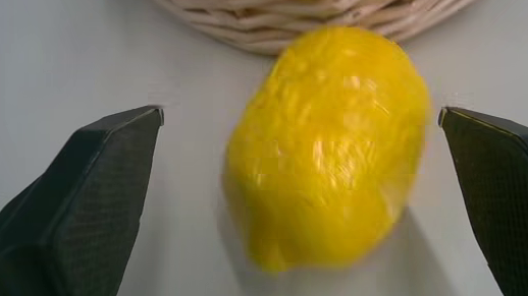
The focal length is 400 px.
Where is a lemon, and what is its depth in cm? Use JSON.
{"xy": [326, 140], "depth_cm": 9.8}
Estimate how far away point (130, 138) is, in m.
0.083
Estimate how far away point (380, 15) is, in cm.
14.9
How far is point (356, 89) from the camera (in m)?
0.106
